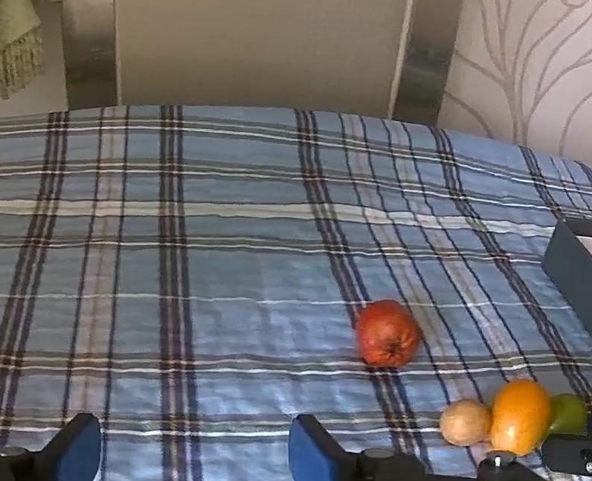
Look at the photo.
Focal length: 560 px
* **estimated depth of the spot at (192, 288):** 31.1 cm.
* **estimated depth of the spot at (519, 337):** 32.0 cm.
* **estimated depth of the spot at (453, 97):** 64.4 cm.
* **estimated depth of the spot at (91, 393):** 23.9 cm.
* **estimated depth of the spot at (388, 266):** 35.7 cm.
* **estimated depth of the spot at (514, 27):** 59.7 cm.
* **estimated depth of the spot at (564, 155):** 71.1 cm.
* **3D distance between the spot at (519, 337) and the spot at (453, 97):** 40.1 cm.
